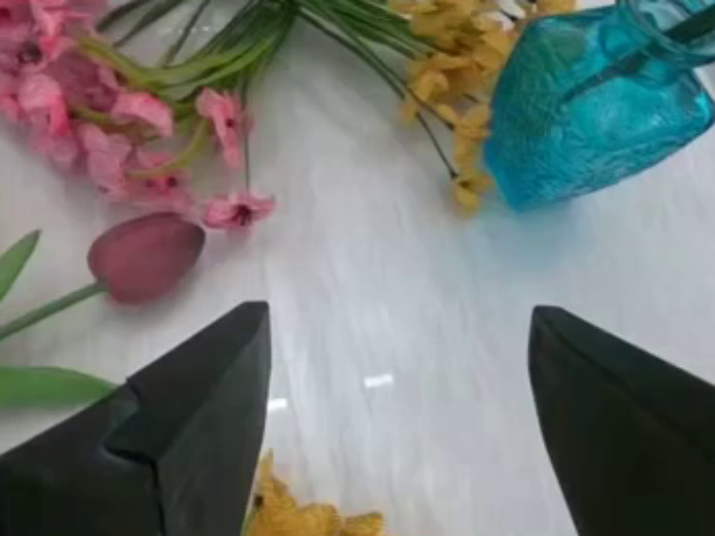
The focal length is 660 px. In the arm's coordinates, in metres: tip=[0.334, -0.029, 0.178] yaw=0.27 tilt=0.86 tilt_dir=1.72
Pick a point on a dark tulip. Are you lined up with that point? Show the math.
Dark tulip: at (144, 251)
Where the gripper would land if lowered straight down: (305, 468)
Offset right in the image ≈ -0.069 m
Offset up in the image ≈ 0.074 m
Image right, in the arm's axes = (cos(yaw), sin(yaw)) = (cos(0.27), sin(0.27)) = (0.964, 0.267)
Image up, in the arm's axes = (-sin(yaw), cos(yaw)) = (-0.267, 0.964)
Move = offset right × image right + offset up × image up = -0.069 × (0.964, 0.267) + 0.074 × (-0.267, 0.964) = (-0.086, 0.053) m
New position = tip + move = (0.334, -0.029) + (-0.086, 0.053) = (0.248, 0.024) m
Distance to move = √((-0.086)² + 0.053²) = 0.101 m
Lined up (within 0.02 m)? 0.101 ≥ 0.02, so no
